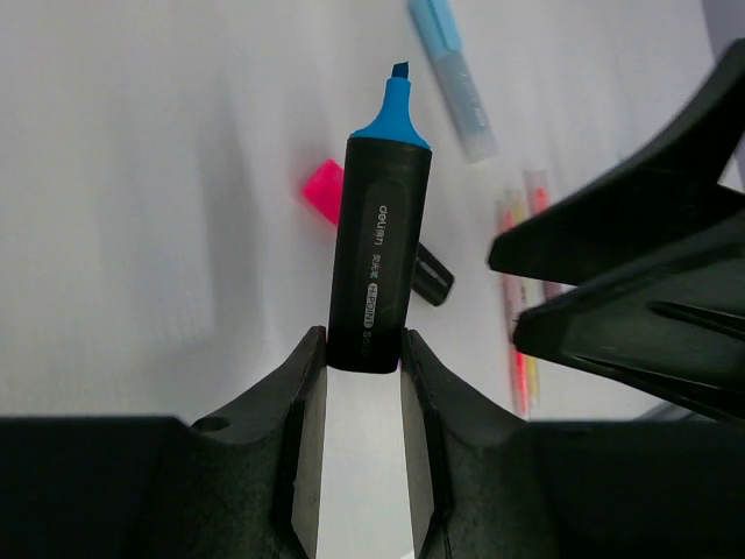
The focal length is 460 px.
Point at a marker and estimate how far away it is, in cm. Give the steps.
Pixel: (389, 157)
Edges: (361, 371), (400, 65)
Size in the image = √((400 − 361)² + (371 − 65)²) = 308 px
Real size ≈ 9.8 cm
Depth = focal length × real size ÷ size in the image = 460 × 9.8 ÷ 308 = 14.6 cm
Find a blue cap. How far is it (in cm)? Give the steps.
Pixel: (438, 20)
Edges: (419, 31), (453, 20)
Size in the image = √((453 − 419)² + (31 − 20)²) = 36 px
Real size ≈ 2.4 cm
Depth = focal length × real size ÷ size in the image = 460 × 2.4 ÷ 36 = 30.7 cm
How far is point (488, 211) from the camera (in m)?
0.316
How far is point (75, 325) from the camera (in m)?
0.179
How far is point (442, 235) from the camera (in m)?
0.290
